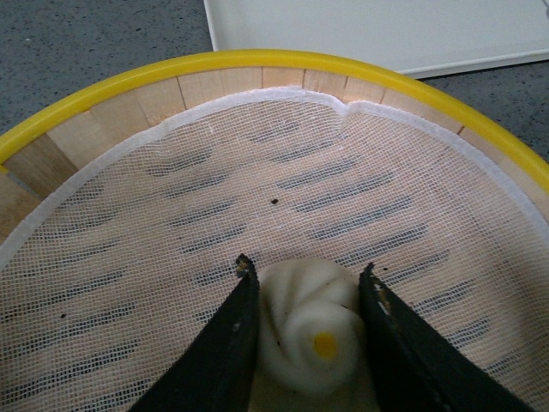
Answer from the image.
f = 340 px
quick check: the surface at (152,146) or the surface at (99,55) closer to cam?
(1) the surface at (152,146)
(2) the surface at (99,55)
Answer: (1) the surface at (152,146)
